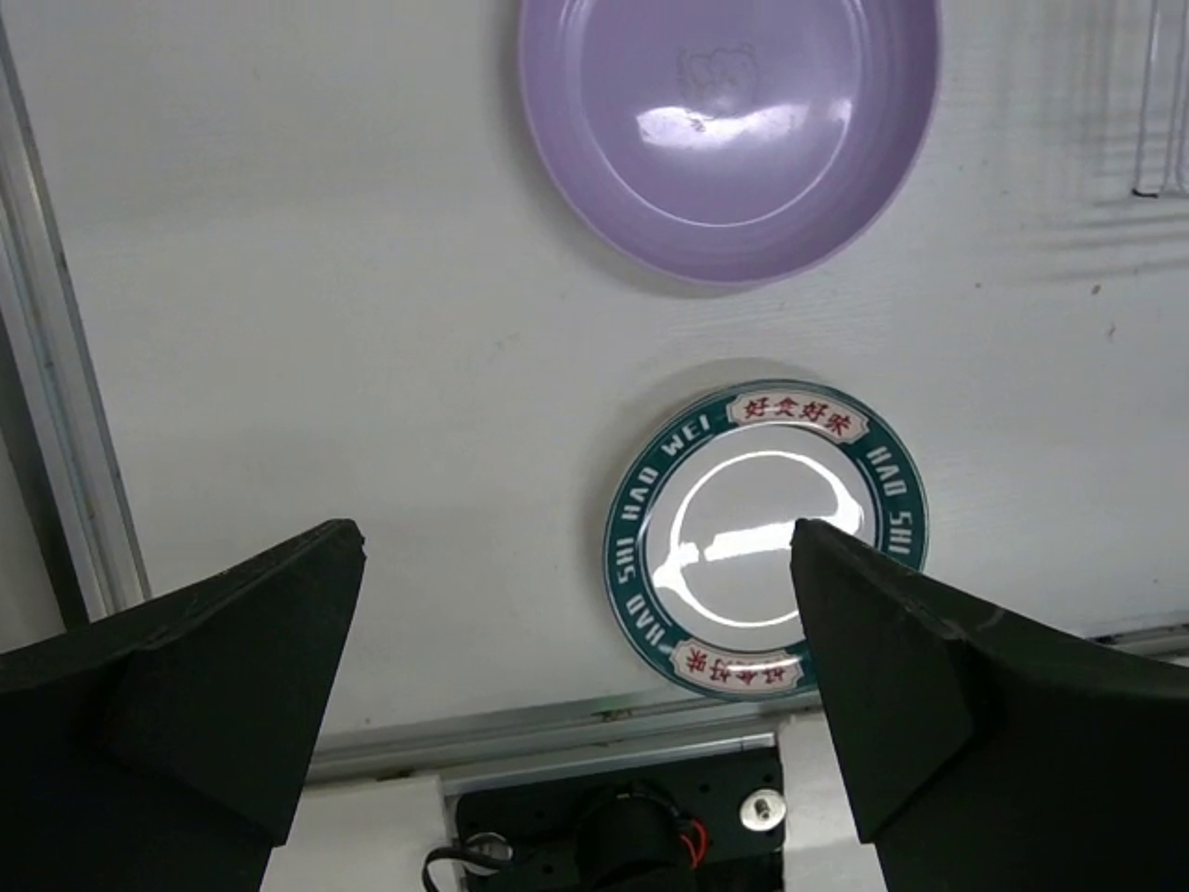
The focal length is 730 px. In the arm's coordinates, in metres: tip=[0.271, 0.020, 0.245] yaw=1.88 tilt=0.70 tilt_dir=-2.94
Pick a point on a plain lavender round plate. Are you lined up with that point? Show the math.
Plain lavender round plate: pixel (729, 138)
Going straight down, the gripper lands at: (549, 399)
Offset right in the picture: about 0.091 m
Offset up in the picture: about 0.127 m
Picture right, in the arm's axes = (cos(yaw), sin(yaw)) = (cos(1.88), sin(1.88)) = (-0.304, 0.953)
Picture up, in the arm's axes = (-sin(yaw), cos(yaw)) = (-0.953, -0.304)
Move = offset right * picture right + offset up * picture up = 0.091 * (-0.304, 0.953) + 0.127 * (-0.953, -0.304) = (-0.149, 0.048) m
Target = tip + move = (0.271, 0.020) + (-0.149, 0.048) = (0.122, 0.068) m
Distance to move = sqrt((-0.149)^2 + 0.048^2) = 0.157 m
Lined up (within 0.02 m)? 0.157 >= 0.02, so no
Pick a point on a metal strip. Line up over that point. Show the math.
Metal strip: pixel (43, 324)
Going straight down, the gripper lands at: (549, 399)
Offset right in the picture: about -0.247 m
Offset up in the picture: about 0.042 m
Picture right, in the arm's axes = (cos(yaw), sin(yaw)) = (cos(1.88), sin(1.88)) = (-0.304, 0.953)
Picture up, in the arm's axes = (-sin(yaw), cos(yaw)) = (-0.953, -0.304)
Move = offset right * picture right + offset up * picture up = -0.247 * (-0.304, 0.953) + 0.042 * (-0.953, -0.304) = (0.035, -0.248) m
Target = tip + move = (0.271, 0.020) + (0.035, -0.248) = (0.306, -0.228) m
Distance to move = sqrt(0.035^2 + (-0.248)^2) = 0.250 m
Lined up before moving (within 0.02 m)? 0.250 >= 0.02, so no
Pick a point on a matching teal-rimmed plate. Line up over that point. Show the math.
Matching teal-rimmed plate: pixel (762, 456)
Going straight down, the gripper lands at: (549, 399)
Offset right in the picture: about 0.114 m
Offset up in the picture: about -0.032 m
Picture right, in the arm's axes = (cos(yaw), sin(yaw)) = (cos(1.88), sin(1.88)) = (-0.304, 0.953)
Picture up, in the arm's axes = (-sin(yaw), cos(yaw)) = (-0.953, -0.304)
Move = offset right * picture right + offset up * picture up = 0.114 * (-0.304, 0.953) + (-0.032) * (-0.953, -0.304) = (-0.004, 0.118) m
Target = tip + move = (0.271, 0.020) + (-0.004, 0.118) = (0.267, 0.138) m
Distance to move = sqrt((-0.004)^2 + 0.118^2) = 0.118 m
Lined up before moving (within 0.02 m)? 0.118 >= 0.02, so no
